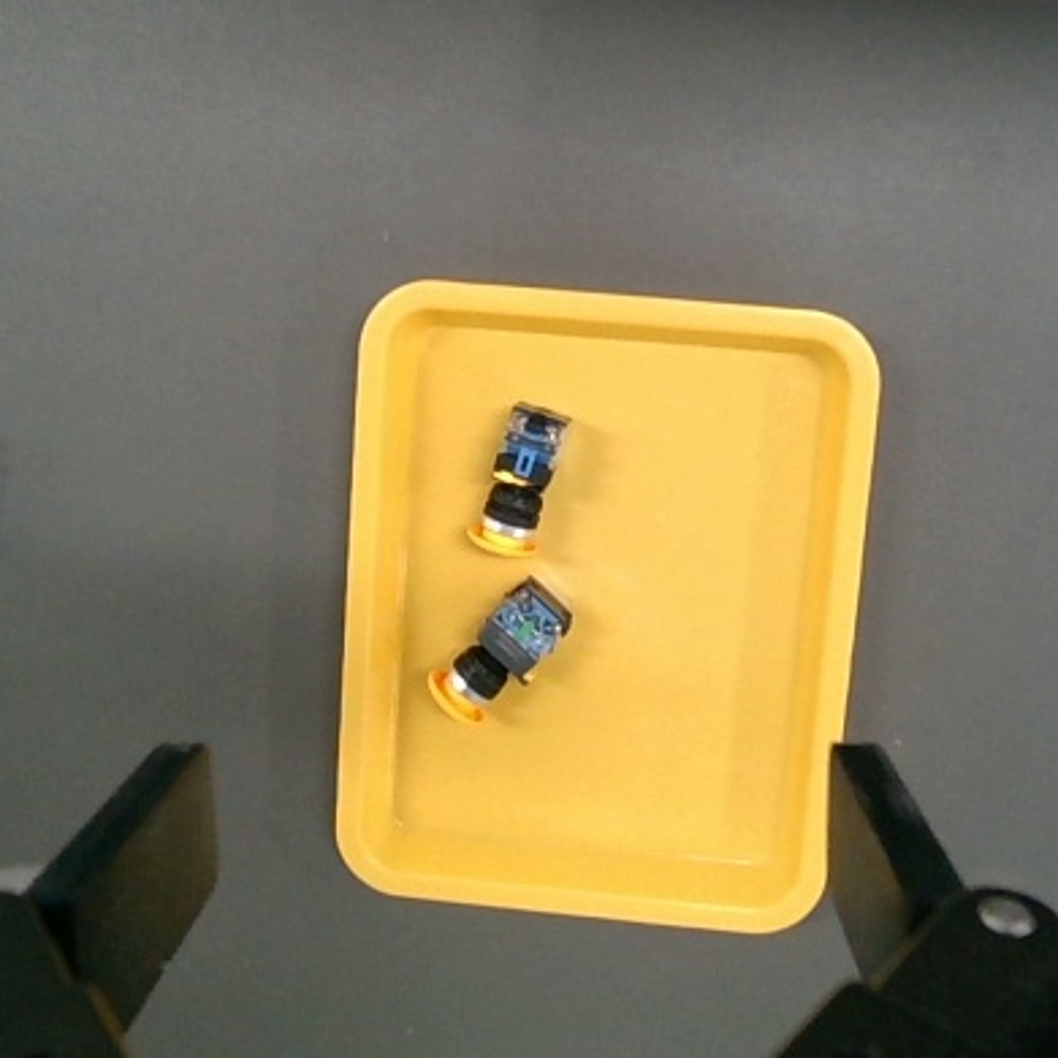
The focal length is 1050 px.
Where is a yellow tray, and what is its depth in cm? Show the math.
Position in the image: (644, 785)
Edges: (573, 911), (625, 297)
Span in the image = sqrt((625 - 573)**2 + (911 - 297)**2) = 616 px
Physical span ~ 33.3 cm
Distance from the camera = focal length * physical span / span in the image = 1050 * 33.3 / 616 = 56.8 cm
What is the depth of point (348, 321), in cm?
57.0
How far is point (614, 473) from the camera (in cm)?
56.8
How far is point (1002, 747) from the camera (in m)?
0.570
